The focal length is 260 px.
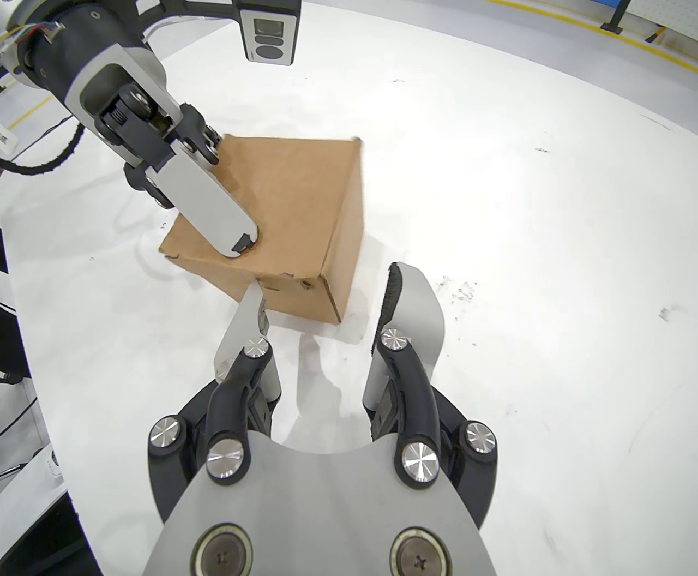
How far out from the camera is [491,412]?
0.15m

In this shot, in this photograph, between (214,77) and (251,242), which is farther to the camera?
(214,77)

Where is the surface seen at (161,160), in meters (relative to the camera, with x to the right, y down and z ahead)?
(-0.072, -0.049, 0.111)

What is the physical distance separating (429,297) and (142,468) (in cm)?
19.2

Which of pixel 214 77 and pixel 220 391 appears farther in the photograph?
pixel 214 77

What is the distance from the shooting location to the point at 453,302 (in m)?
0.18

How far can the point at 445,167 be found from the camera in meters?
0.24

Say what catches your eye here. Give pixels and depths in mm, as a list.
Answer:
- carton (295, 196): 136 mm

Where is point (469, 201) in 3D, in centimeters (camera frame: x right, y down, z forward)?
(11.1, -6.4, 21.6)

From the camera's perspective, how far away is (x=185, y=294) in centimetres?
21.0

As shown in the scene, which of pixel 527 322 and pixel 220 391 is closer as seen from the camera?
pixel 220 391

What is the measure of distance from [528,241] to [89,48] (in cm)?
28.1

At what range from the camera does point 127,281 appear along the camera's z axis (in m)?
0.22

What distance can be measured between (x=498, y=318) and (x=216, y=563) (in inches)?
7.11

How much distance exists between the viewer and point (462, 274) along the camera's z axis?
0.616 ft

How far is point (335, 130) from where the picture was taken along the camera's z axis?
0.916 feet

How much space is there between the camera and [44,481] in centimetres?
41.2

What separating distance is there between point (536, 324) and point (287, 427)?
16.8 centimetres
